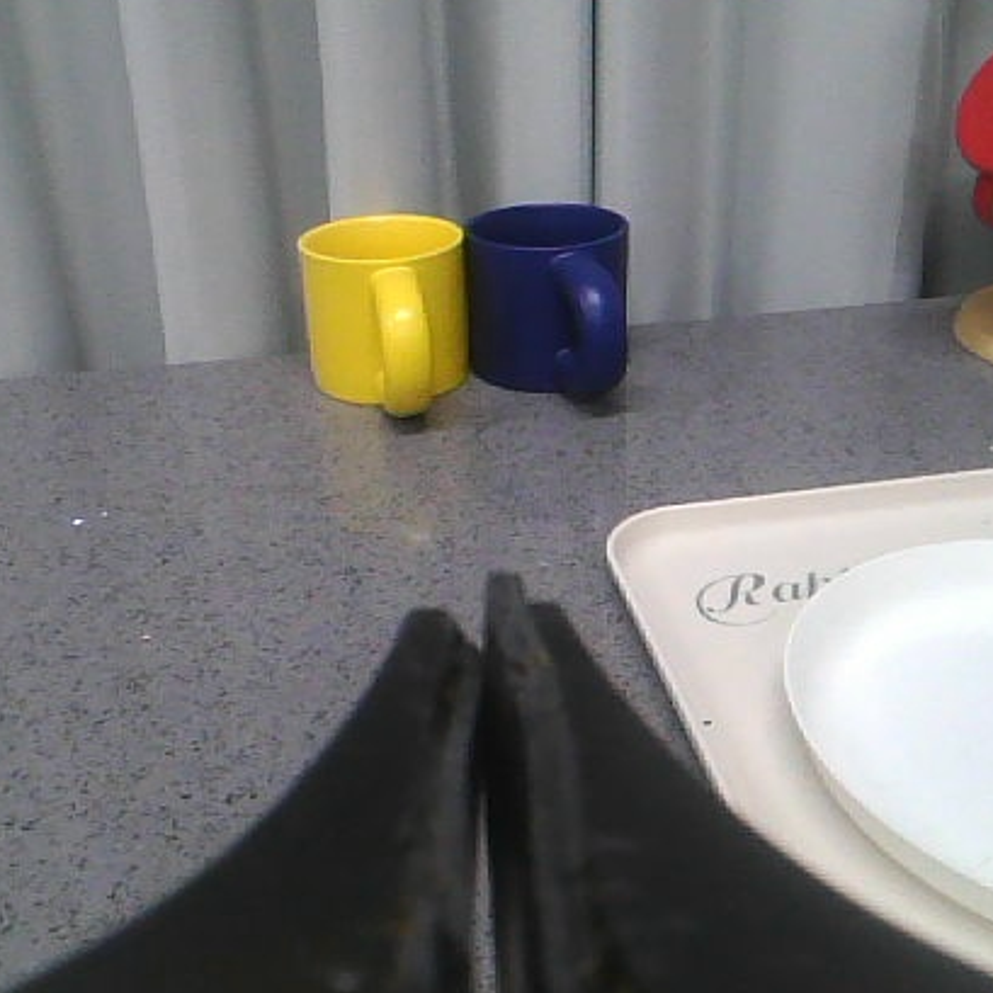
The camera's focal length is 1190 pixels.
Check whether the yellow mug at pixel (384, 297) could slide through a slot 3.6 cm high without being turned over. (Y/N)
N
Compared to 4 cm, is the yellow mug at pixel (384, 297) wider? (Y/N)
Y
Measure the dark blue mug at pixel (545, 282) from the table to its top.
~8.2 cm
